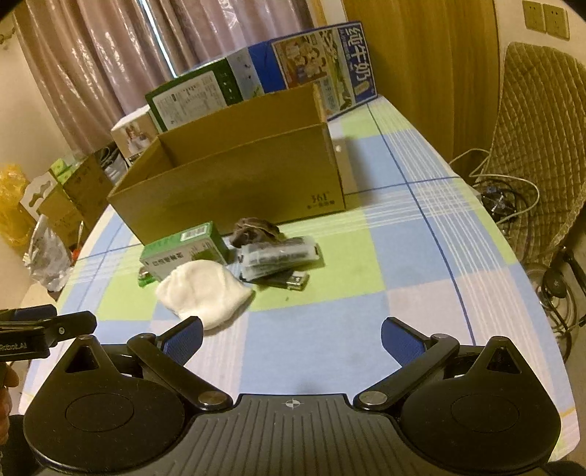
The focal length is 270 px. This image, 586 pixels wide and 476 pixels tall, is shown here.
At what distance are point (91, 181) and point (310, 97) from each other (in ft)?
4.308

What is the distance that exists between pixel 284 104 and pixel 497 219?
2.187 ft

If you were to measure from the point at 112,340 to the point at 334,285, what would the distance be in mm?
320

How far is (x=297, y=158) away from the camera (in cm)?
30.6

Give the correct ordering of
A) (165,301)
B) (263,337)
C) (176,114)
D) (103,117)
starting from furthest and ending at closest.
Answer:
(103,117)
(176,114)
(165,301)
(263,337)

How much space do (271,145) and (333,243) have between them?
13.9 centimetres

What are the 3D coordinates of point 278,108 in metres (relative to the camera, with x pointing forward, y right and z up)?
(0.450, -0.026, 0.262)

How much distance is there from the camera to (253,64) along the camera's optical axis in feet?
1.616

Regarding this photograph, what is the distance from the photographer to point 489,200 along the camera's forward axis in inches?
26.82

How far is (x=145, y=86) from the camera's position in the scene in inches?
49.34

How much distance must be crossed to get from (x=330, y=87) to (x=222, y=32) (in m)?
1.076

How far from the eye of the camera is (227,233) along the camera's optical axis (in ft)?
1.304

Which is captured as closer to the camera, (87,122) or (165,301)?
(165,301)

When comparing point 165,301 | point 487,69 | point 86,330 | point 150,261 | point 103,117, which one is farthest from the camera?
point 103,117

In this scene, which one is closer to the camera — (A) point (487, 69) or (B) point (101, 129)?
(A) point (487, 69)

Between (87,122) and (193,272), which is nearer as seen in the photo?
(193,272)

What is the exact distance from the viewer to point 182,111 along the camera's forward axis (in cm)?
49.4

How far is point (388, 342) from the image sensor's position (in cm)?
11.2

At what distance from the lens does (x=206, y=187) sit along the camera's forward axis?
1.095 feet

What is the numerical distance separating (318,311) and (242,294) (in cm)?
8.6

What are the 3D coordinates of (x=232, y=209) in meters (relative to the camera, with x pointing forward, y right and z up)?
(0.362, -0.083, 0.059)

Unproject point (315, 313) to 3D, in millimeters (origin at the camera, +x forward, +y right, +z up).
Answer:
(275, 23, -62)

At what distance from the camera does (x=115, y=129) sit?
0.528 metres
